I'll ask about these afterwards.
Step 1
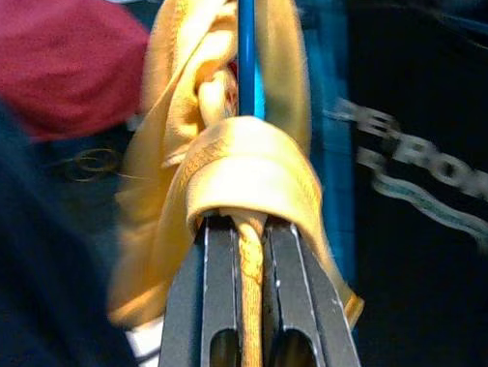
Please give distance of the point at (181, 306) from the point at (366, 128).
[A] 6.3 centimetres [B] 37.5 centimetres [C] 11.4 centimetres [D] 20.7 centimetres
B
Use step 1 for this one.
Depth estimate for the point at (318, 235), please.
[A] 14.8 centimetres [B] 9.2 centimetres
B
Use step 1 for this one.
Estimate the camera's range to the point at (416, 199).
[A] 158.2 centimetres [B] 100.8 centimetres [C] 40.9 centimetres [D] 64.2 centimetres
C
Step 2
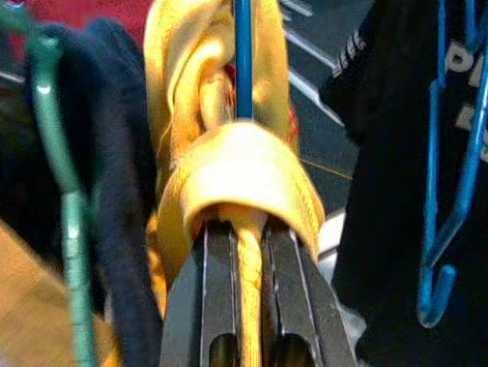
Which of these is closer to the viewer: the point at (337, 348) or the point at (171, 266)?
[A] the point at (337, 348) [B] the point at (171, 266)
A
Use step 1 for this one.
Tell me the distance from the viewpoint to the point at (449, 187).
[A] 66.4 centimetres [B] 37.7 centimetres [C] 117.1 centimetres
B
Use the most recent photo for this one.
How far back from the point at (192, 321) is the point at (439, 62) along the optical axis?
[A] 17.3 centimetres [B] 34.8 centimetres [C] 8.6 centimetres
B
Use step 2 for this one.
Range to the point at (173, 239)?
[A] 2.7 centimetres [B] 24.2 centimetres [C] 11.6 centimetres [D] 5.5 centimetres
C
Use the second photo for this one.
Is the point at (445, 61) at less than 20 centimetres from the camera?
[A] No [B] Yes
A
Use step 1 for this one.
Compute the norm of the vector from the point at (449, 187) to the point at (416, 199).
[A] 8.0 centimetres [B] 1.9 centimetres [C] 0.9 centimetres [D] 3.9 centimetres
D
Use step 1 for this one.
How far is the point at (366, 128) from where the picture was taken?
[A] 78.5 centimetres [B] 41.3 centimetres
B
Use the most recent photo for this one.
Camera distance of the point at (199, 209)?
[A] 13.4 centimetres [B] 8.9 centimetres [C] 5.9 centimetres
B
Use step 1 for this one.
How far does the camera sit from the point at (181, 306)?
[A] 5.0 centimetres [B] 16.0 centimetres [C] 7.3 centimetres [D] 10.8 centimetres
C
